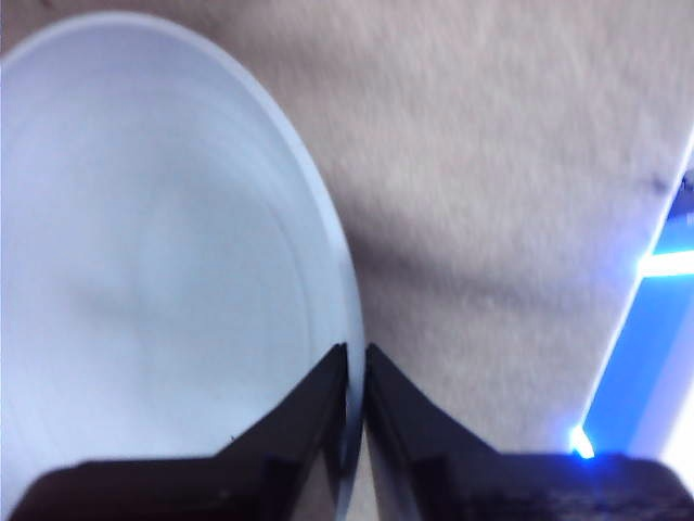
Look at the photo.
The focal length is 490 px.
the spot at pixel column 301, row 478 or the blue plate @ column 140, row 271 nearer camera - the spot at pixel column 301, row 478
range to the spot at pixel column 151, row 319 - 19.8 centimeters
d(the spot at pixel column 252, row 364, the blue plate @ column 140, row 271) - 6.0 centimeters
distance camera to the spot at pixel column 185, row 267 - 19.2 centimeters
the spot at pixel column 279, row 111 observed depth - 17.0 centimeters
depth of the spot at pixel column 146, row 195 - 19.0 centimeters
